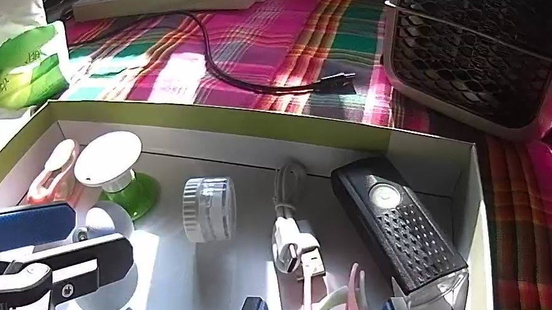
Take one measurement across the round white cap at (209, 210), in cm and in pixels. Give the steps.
True span ~ 2.6 cm
Edge pixels: (209, 177), (209, 242)
Span in pixels = 242 - 177 = 65 px
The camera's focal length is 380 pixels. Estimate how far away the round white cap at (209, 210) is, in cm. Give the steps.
Depth = focal length * true span / span in pixels = 380 * 2.6 / 65 = 15.2 cm
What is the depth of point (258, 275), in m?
0.153
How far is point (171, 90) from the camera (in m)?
0.241
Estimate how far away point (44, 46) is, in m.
0.231
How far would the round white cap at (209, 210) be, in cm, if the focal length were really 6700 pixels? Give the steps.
Depth = focal length * true span / span in pixels = 6700 * 2.6 / 65 = 268.0 cm
